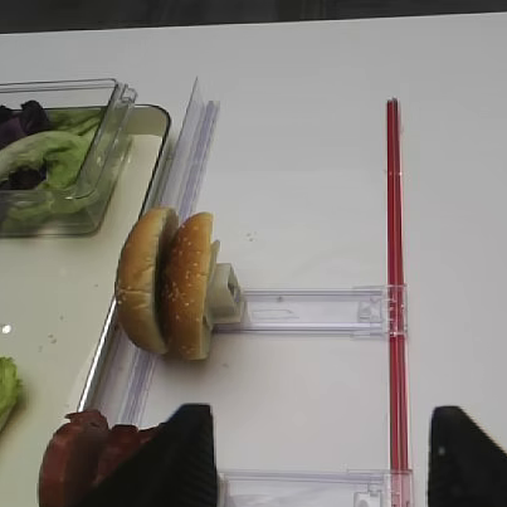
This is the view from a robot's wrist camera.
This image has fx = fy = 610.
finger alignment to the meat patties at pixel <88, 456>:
11 cm left, 12 cm down
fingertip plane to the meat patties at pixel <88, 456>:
15 cm
